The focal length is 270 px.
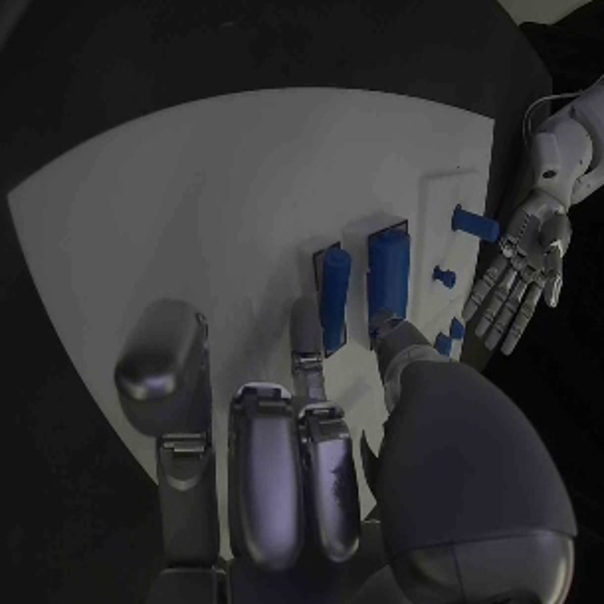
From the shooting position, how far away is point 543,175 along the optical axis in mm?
267

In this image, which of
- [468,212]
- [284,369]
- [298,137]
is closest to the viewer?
[298,137]

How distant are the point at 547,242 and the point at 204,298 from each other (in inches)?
14.52

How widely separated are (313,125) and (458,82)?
0.167 metres

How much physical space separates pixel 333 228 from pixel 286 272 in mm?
36

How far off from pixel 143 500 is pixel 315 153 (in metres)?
0.177

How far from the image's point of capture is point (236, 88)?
109mm

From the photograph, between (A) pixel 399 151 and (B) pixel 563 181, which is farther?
(B) pixel 563 181

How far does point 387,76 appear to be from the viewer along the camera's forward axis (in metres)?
0.151

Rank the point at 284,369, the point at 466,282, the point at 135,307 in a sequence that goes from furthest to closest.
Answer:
the point at 466,282, the point at 284,369, the point at 135,307

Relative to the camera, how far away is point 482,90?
0.715ft

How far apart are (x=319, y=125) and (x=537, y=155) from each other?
35.5cm

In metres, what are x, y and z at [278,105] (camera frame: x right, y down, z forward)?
(-0.014, -0.076, 0.121)

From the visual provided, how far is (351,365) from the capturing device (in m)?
0.201

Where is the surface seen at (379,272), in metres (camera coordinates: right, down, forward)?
(0.045, -0.015, 0.154)

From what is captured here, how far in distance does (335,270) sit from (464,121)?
0.204 m

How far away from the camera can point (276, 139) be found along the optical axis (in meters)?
0.125

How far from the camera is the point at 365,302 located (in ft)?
0.562

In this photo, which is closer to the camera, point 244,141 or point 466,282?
point 244,141

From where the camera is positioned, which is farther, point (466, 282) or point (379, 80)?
point (466, 282)

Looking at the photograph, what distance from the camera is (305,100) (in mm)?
128

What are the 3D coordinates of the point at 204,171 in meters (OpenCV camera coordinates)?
(-0.042, -0.045, 0.111)

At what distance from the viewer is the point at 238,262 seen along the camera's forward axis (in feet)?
0.423
